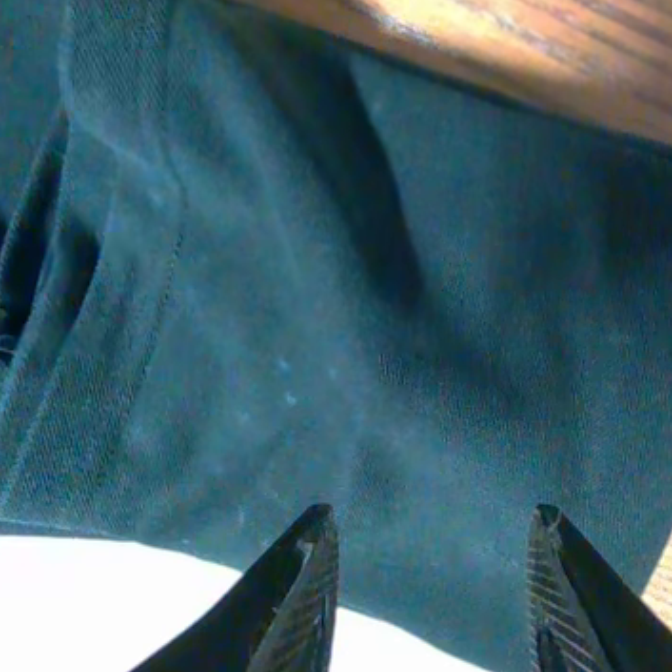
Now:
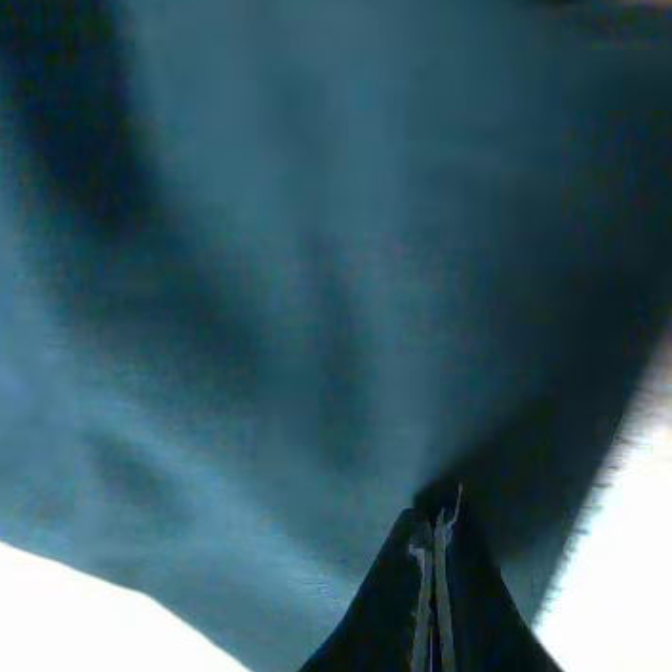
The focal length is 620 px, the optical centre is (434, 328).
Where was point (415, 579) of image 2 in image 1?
on the gripper
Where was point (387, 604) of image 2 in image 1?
on the gripper
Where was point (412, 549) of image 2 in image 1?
on the gripper
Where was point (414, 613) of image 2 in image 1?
on the gripper
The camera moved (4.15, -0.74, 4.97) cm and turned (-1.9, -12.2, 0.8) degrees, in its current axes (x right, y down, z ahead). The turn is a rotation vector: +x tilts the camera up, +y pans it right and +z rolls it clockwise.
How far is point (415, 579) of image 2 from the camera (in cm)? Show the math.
Match in image 1: it moves with the camera, so can't triangulate
Estimated depth ≈ 7.0 cm
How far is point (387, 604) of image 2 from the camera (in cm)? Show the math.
Match in image 1: it moves with the camera, so can't triangulate
Estimated depth ≈ 6.4 cm
